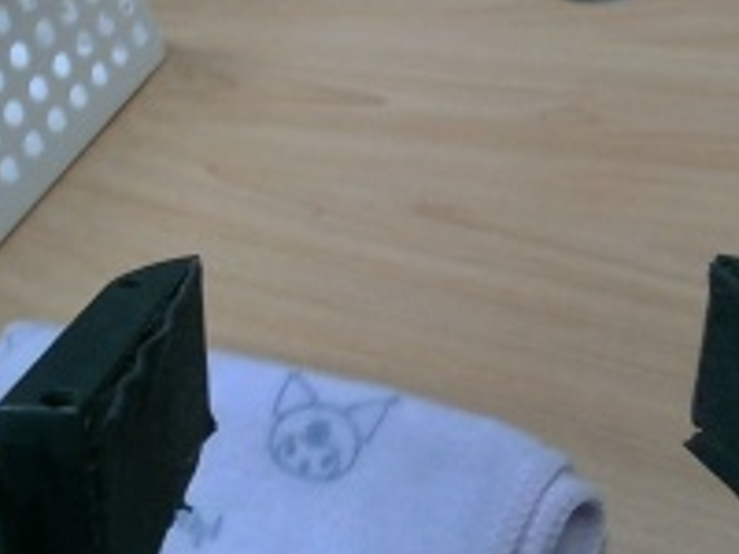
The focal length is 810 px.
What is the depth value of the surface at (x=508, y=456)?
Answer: The depth is 0.167 metres.
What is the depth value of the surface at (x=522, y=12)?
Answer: The depth is 0.341 metres.
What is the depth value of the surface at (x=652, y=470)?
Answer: The depth is 0.202 metres.
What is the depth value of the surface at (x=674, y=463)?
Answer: The depth is 0.202 metres.
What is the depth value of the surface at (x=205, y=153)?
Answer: The depth is 0.322 metres.
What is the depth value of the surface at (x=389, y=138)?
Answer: The depth is 0.305 metres.
